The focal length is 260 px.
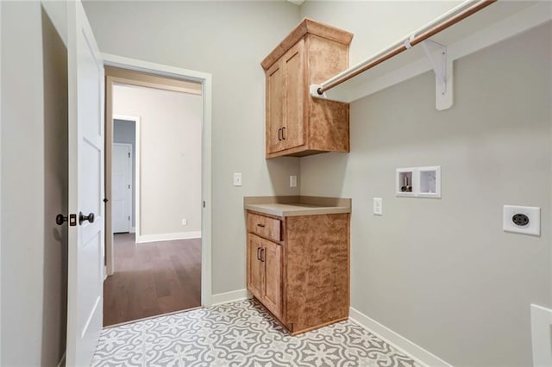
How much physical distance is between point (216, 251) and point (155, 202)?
314 cm

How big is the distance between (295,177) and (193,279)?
1.64 m

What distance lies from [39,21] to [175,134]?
3986 millimetres

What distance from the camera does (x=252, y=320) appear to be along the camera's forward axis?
2.03 metres

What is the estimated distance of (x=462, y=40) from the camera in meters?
1.30

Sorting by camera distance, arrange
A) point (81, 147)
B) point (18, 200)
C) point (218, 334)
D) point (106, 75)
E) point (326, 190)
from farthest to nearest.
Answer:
point (106, 75) → point (326, 190) → point (218, 334) → point (81, 147) → point (18, 200)

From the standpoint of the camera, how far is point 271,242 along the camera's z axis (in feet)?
6.46

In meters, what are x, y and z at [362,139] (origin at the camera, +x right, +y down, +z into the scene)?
(0.64, -0.32, 1.94)

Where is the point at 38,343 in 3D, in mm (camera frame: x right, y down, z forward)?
(-1054, 710, 1157)

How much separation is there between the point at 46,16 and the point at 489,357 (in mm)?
2662

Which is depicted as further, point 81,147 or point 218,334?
point 218,334

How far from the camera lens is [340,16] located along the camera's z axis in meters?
2.18

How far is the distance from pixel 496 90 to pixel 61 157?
2269 millimetres

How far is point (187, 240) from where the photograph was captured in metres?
4.94

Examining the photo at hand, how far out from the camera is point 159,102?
489 centimetres

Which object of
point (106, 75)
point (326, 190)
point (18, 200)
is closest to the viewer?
point (18, 200)

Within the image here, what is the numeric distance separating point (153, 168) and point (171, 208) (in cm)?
82

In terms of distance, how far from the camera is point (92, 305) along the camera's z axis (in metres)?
1.58

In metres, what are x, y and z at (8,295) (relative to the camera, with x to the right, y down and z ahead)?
(-0.95, 0.40, 0.92)

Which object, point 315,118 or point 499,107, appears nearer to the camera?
point 499,107

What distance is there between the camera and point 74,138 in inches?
47.6

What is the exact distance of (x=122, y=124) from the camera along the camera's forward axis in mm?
5863

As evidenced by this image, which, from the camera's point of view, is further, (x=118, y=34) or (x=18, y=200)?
(x=118, y=34)
